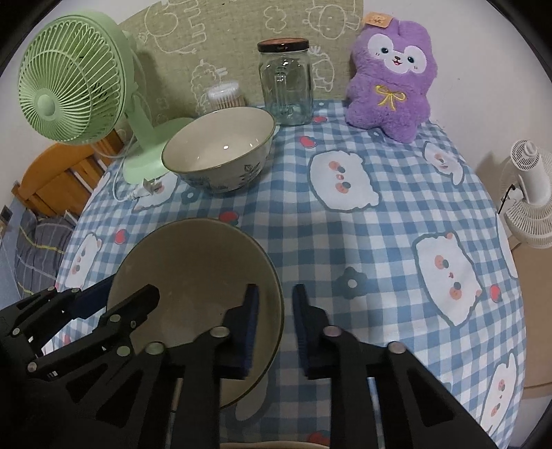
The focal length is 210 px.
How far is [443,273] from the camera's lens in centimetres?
15.9

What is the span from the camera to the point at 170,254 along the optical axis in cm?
14.3

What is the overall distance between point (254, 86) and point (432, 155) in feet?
1.063

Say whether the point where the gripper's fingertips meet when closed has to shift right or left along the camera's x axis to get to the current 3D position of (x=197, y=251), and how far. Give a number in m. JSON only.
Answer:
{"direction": "left", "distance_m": 0.056}

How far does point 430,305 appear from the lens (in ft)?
0.486

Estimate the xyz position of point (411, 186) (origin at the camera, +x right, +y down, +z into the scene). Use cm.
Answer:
(16.7, -6.2, 21.6)

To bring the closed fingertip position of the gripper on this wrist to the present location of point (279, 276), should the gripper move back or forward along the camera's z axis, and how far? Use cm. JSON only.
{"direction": "forward", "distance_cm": 5.3}

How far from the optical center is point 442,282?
155mm

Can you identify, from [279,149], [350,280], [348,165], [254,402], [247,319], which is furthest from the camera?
[279,149]

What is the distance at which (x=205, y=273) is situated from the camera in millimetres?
148

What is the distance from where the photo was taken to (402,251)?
0.179 m

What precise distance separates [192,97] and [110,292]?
381 mm

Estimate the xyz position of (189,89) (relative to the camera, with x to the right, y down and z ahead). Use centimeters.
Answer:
(-16.3, -28.4, 31.1)

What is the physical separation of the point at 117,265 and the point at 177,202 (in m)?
0.114

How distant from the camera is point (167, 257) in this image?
14.3 cm

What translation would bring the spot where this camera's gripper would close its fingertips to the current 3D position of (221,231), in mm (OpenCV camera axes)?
(-35, -40, 5)

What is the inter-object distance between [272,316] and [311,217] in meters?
0.127

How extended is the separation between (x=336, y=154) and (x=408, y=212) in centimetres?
11.9

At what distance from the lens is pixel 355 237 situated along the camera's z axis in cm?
19.2

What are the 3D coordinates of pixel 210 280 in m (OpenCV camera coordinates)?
(-0.047, 0.032, 0.149)

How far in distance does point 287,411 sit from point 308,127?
0.348m

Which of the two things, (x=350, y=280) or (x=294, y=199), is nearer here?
(x=350, y=280)

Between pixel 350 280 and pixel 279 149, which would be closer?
pixel 350 280

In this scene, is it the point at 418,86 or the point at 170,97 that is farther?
the point at 170,97

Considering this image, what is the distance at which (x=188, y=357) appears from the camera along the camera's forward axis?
0.202 feet

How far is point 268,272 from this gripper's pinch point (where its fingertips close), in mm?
24

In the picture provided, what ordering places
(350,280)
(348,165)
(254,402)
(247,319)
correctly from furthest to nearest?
1. (348,165)
2. (350,280)
3. (254,402)
4. (247,319)
